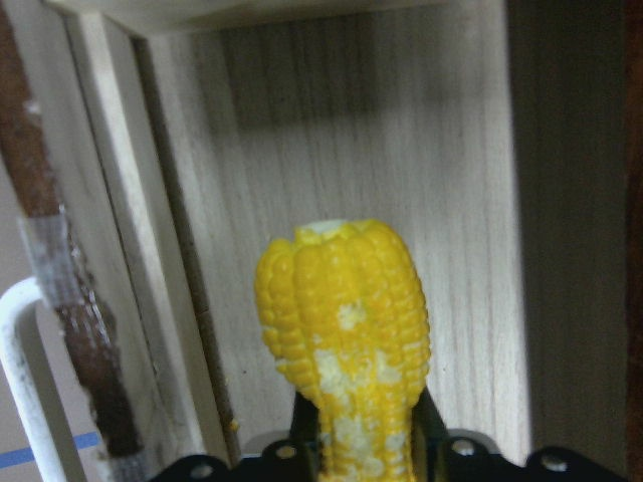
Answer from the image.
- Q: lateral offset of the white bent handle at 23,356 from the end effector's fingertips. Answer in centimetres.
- About 10.4 centimetres left, I think.
